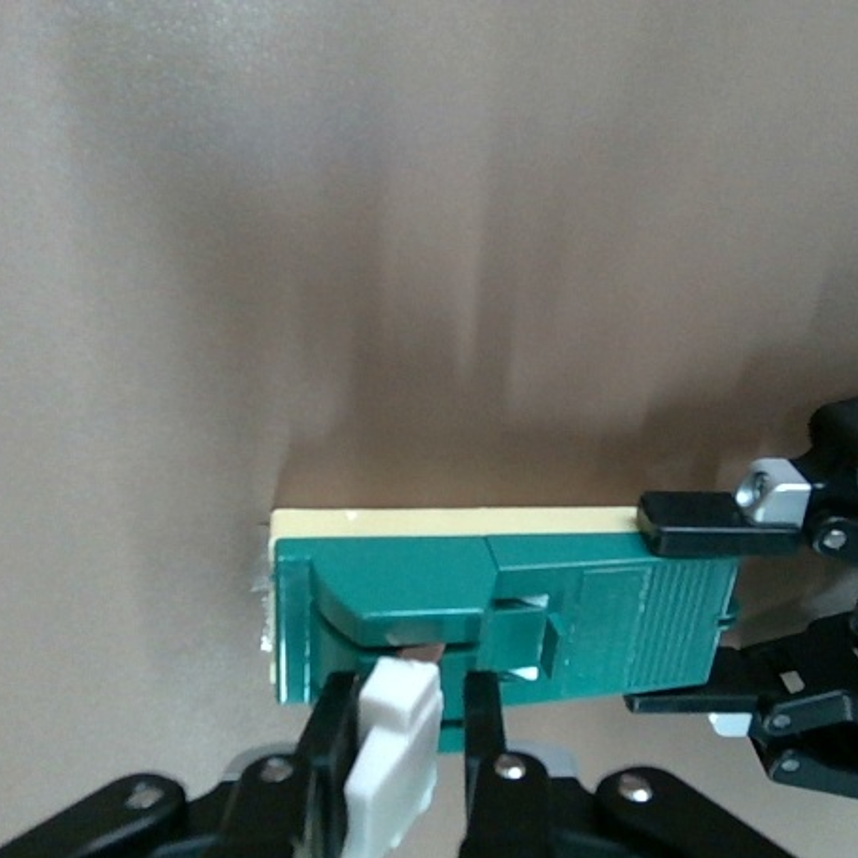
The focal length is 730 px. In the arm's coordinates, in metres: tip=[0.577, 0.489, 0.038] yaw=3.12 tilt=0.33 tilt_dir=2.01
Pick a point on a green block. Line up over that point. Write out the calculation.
Green block: at (494, 607)
Where the gripper would land: (413, 723)
Offset right in the picture ≈ 0.022 m
Offset up in the picture ≈ 0.016 m
Picture right, in the arm's axes = (cos(yaw), sin(yaw)) = (cos(3.12), sin(3.12)) = (-1.000, 0.022)
Picture up, in the arm's axes = (-sin(yaw), cos(yaw)) = (-0.022, -1.000)
Move = offset right * picture right + offset up * picture up = 0.022 * (-1.000, 0.022) + 0.016 * (-0.022, -1.000) = (-0.022, -0.016) m
Target = tip + move = (0.577, 0.489) + (-0.022, -0.016) = (0.555, 0.473) m
Length of the move = sqrt((-0.022)^2 + (-0.016)^2) = 0.027 m
Lined up to begin with (within 0.02 m)? 0.027 >= 0.02, so no
